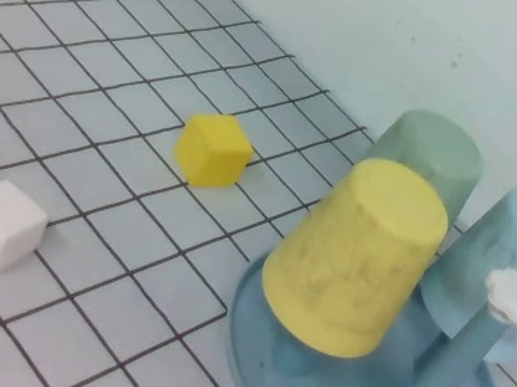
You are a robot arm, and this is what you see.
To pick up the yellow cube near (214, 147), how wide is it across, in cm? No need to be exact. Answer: around 5 cm
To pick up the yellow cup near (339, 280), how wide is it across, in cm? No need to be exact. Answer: around 6 cm
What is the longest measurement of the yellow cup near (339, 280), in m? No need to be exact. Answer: around 0.09 m
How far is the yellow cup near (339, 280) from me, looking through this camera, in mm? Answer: around 389 mm
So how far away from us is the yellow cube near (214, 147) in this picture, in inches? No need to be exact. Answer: around 20 in
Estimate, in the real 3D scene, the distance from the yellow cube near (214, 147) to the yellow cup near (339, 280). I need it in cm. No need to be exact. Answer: around 16 cm
